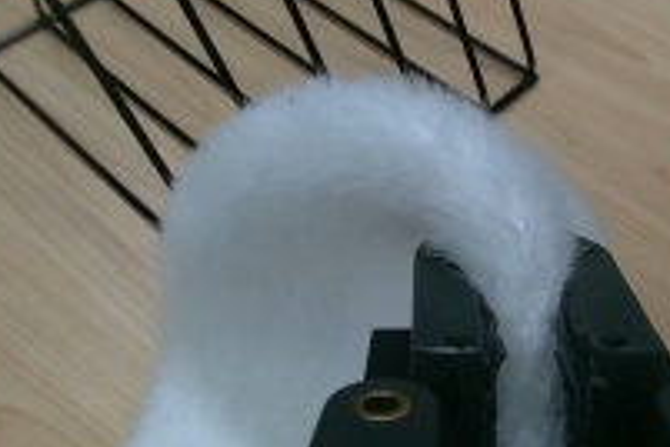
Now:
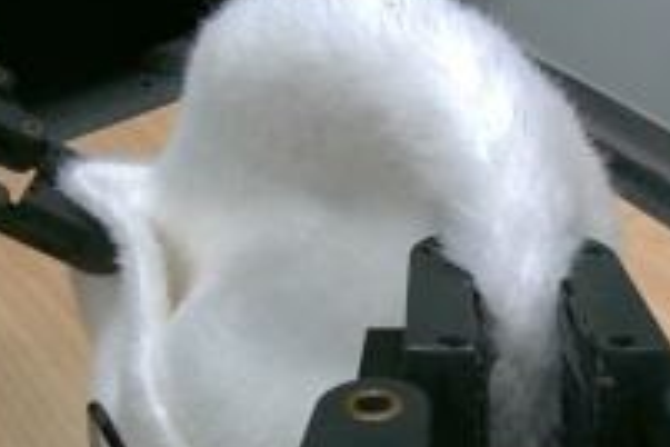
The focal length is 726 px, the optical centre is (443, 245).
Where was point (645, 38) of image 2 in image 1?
out of view
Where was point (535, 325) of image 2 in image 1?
moved
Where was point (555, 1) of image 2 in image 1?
out of view
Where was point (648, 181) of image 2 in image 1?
out of view
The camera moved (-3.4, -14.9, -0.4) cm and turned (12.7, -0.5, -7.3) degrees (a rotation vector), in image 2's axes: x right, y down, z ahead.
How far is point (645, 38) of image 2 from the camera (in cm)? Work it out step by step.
Match in image 1: out of view, so can't triangulate
Depth ≈ 147.0 cm
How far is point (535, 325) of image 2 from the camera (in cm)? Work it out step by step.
Match in image 1: it moved, so can't triangulate
Depth ≈ 9.5 cm
